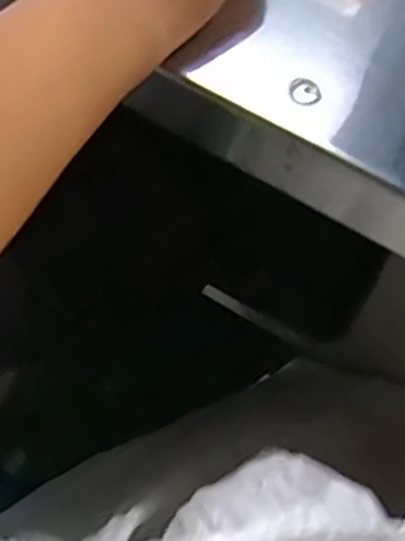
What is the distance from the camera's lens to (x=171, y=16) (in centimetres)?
31.5

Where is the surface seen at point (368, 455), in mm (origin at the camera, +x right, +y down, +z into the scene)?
(158, 176, 703)

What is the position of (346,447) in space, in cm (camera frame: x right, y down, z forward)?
(13.8, 17.0, 70.9)

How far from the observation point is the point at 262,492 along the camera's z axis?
381mm

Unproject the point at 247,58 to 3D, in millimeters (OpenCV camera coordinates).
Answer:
(26, -120, 432)

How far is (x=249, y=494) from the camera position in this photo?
38.5 centimetres

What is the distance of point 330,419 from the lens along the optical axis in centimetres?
71.7

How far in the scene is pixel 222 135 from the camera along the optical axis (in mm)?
343

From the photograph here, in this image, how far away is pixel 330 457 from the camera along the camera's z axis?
706mm

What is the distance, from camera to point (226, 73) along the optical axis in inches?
17.28

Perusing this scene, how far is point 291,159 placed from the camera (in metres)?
0.329

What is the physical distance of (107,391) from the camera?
797 millimetres
